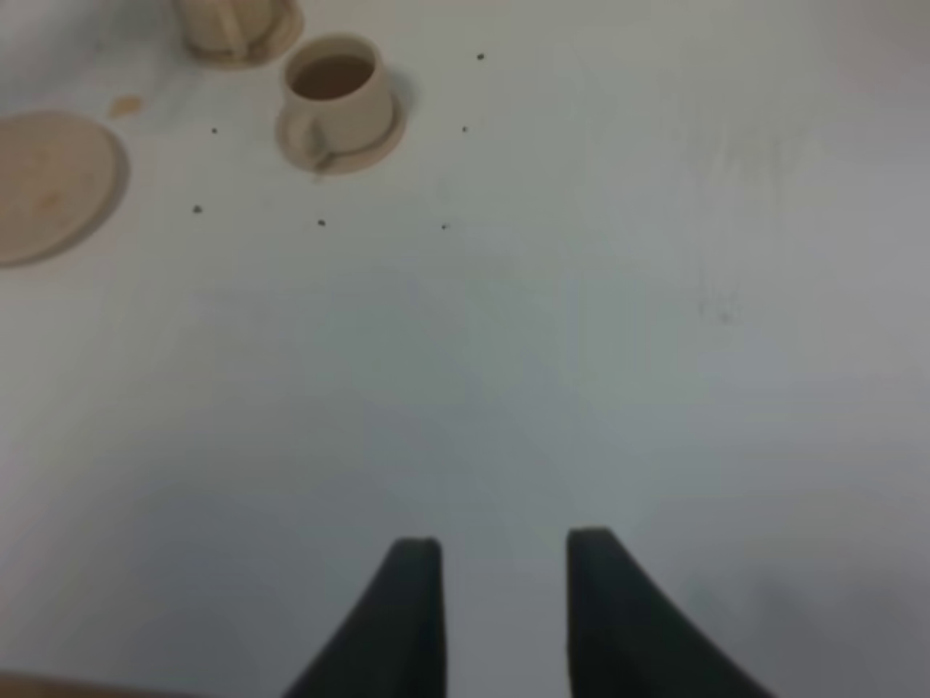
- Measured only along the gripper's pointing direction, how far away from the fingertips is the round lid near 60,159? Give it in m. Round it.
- 0.39 metres.
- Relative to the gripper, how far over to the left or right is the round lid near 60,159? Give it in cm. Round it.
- 21 centimetres left.
